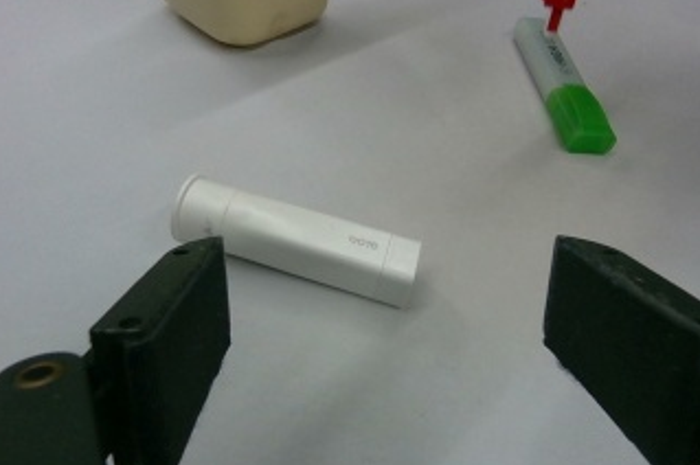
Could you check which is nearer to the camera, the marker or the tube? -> the tube
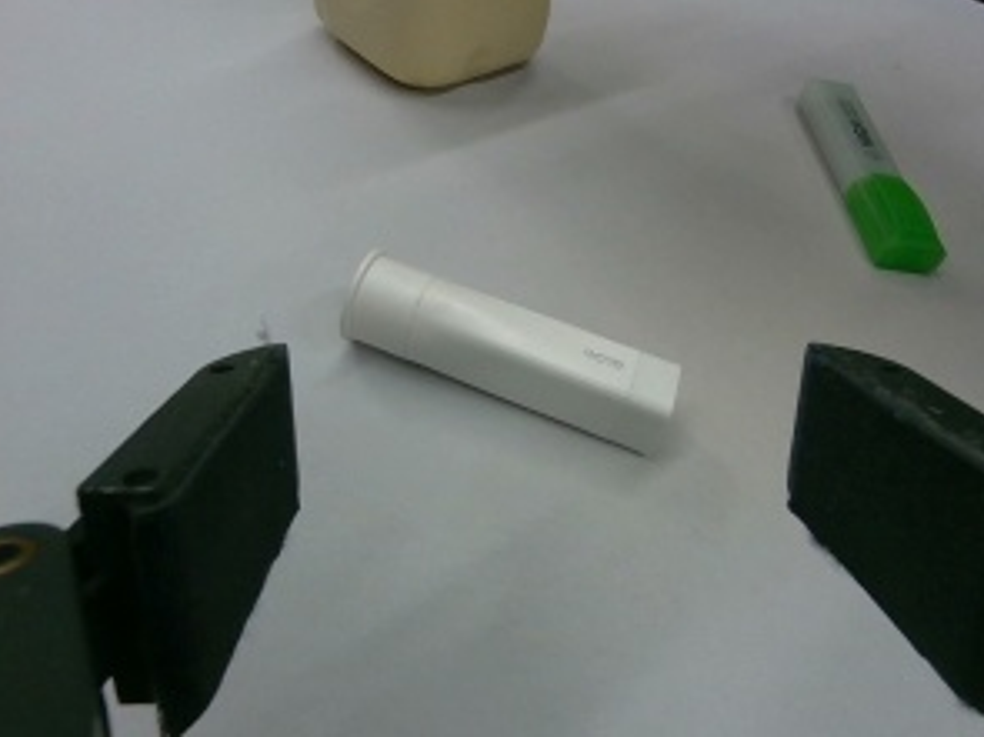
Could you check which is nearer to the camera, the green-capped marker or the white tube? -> the white tube
